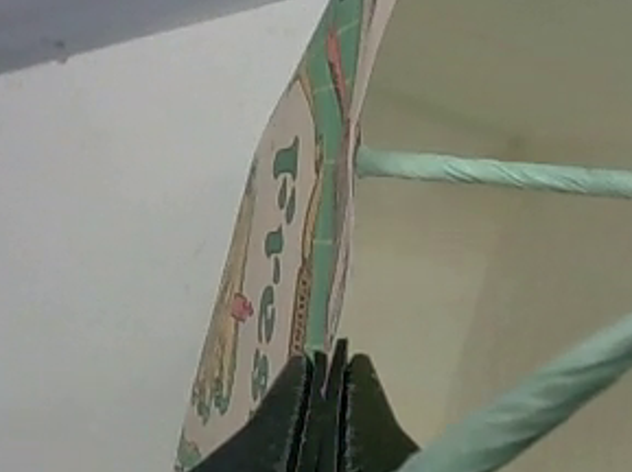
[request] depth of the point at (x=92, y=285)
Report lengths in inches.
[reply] 22.5
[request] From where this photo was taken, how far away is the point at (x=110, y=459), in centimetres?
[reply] 51.4
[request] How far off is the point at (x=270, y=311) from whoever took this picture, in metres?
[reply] 0.174
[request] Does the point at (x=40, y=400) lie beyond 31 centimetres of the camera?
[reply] Yep
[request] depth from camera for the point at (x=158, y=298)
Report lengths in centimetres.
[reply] 55.6
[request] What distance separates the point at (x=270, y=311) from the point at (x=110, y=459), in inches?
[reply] 14.9
